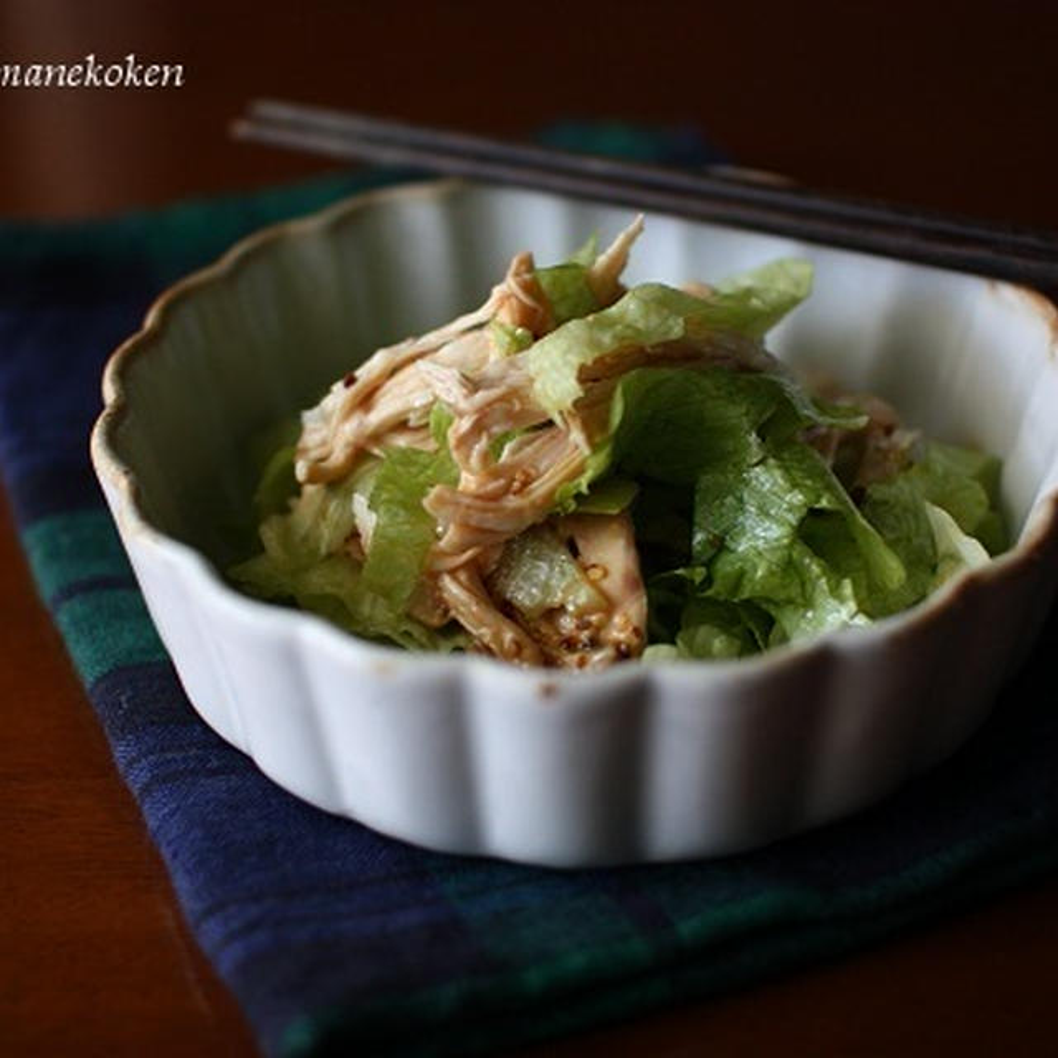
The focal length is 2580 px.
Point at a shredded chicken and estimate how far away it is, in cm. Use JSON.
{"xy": [501, 467], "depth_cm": 38.0}
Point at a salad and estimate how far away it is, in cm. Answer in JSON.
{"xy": [614, 483], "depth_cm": 38.2}
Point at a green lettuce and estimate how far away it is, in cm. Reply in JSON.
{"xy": [663, 324], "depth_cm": 38.3}
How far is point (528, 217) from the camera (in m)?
0.489
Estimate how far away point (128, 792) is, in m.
0.393
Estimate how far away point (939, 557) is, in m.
0.394
